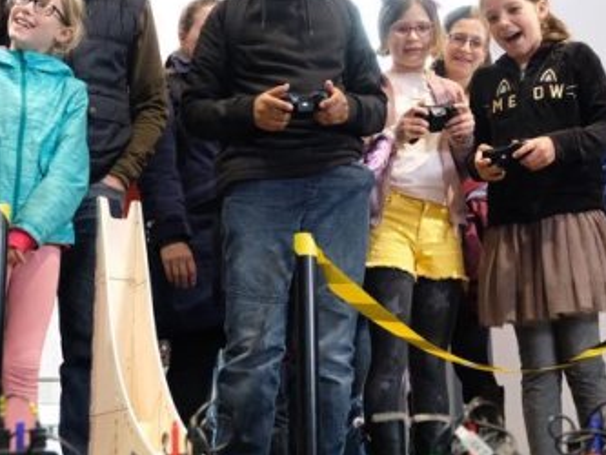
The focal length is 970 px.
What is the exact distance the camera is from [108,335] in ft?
6.85

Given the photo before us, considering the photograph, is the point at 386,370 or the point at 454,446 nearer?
the point at 454,446

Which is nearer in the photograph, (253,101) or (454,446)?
(454,446)

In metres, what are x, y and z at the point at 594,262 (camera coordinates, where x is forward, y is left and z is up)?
(2.48, -0.72, -0.09)

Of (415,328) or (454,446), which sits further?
(415,328)

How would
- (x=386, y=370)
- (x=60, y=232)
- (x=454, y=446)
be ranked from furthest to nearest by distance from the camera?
(x=386, y=370) → (x=60, y=232) → (x=454, y=446)

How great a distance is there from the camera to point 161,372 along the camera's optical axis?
2.15 m

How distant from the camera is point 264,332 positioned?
83.6 inches

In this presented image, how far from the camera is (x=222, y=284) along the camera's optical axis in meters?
2.55

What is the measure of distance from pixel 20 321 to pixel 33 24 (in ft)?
2.21

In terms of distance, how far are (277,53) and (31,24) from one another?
597 millimetres

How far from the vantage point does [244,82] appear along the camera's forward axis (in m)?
2.38

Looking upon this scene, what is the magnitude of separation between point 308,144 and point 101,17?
0.64m

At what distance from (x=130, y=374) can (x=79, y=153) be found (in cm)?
53

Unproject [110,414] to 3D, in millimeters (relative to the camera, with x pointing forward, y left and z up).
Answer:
(2002, 405, -392)

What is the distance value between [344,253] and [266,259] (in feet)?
0.65

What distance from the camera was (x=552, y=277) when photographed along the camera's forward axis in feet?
8.14

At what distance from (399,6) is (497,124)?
44 cm

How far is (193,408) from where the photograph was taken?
264 cm

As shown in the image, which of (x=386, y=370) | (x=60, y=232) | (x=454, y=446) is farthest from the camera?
(x=386, y=370)

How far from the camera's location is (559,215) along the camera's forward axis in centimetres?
256

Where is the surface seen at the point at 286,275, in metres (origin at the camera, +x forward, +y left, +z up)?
(2.22, 0.04, -0.11)

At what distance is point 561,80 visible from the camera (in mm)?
2658
